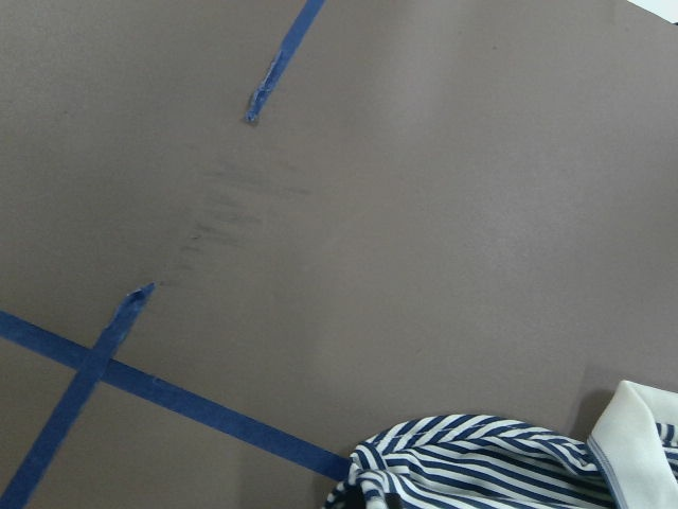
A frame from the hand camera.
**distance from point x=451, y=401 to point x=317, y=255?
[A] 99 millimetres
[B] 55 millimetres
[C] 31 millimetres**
A

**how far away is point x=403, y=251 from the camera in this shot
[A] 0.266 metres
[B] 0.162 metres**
A

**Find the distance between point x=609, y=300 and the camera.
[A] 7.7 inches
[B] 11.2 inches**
B

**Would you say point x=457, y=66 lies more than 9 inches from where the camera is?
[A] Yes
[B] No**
A

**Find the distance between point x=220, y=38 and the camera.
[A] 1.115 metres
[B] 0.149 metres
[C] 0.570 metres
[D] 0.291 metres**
D

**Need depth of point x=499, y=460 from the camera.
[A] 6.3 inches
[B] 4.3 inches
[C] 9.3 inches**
C

